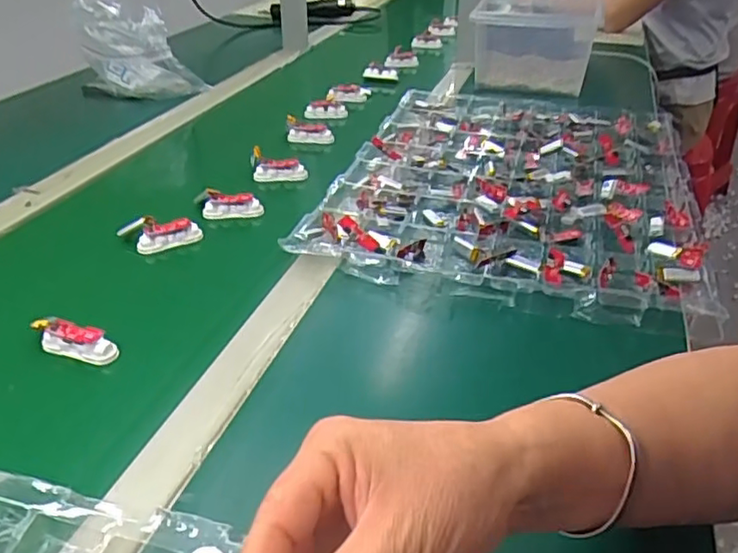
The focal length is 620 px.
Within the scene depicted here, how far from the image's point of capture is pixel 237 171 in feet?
3.54

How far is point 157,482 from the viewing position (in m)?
0.37

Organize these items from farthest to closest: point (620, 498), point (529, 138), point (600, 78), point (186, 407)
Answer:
point (600, 78)
point (529, 138)
point (186, 407)
point (620, 498)

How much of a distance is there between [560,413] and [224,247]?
43.8 centimetres

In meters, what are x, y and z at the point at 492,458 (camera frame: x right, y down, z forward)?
(0.047, 0.070, 0.238)

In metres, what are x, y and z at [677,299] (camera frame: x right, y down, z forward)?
(0.254, 0.019, 0.511)

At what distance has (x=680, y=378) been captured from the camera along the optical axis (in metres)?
0.34

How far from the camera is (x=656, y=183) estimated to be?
2.343 ft

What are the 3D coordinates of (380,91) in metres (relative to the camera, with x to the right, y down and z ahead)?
(0.019, -0.307, 1.034)

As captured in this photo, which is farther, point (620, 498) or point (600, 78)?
point (600, 78)

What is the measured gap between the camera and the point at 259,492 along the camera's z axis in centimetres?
44.1

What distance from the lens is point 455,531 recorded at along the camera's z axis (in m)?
0.22

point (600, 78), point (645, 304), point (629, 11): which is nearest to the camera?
point (645, 304)

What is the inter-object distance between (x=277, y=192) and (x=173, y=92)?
1.141 ft

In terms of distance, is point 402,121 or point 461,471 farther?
point 402,121

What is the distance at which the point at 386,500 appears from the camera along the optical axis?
22.1 cm

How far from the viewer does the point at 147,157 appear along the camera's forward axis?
923 millimetres

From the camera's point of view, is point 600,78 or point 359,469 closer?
point 359,469

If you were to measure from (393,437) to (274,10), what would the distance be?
4.120 ft

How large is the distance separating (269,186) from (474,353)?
0.33 metres

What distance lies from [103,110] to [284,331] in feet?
2.04

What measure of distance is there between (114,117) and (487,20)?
1.922ft

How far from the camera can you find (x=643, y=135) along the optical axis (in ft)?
2.72
